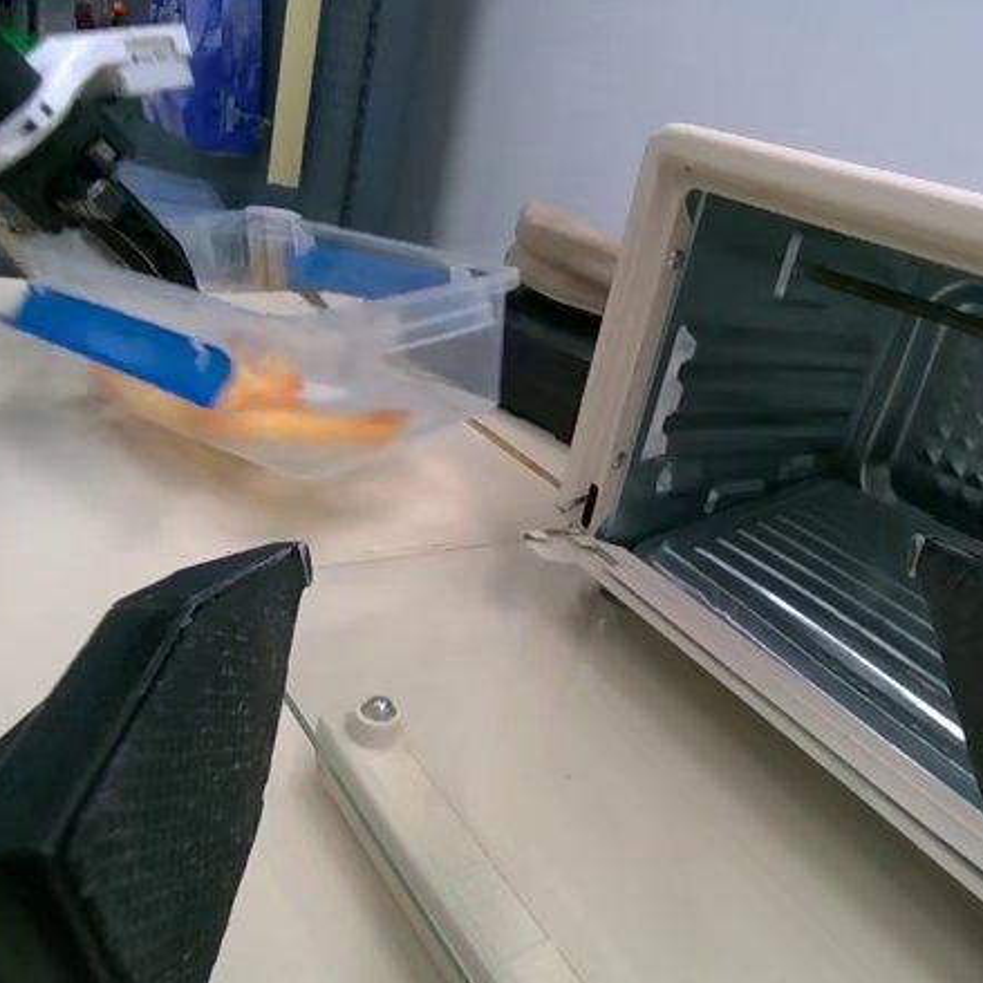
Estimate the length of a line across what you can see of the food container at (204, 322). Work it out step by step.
Actual span ≈ 19.5 cm
Edge pixels: (33, 279), (495, 396)
Apparent span = √((495 − 33)² + (396 − 279)²) = 477 px
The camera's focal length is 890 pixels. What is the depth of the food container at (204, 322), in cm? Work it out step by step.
Distance = focal length × actual span / apparent span = 890 × 19.5 / 477 = 36.4 cm
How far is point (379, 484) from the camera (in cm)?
45.3
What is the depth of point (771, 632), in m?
0.334
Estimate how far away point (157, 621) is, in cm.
7.2
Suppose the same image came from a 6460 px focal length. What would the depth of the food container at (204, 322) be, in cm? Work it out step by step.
Distance = focal length × actual span / apparent span = 6460 × 19.5 / 477 = 264.1 cm
